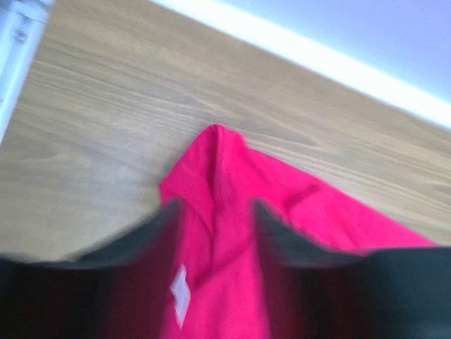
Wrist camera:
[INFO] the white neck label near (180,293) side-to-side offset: left by 3 centimetres
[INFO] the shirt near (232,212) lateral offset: right by 1 centimetre
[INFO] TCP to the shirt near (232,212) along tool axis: 5 centimetres
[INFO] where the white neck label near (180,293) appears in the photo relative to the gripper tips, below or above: below
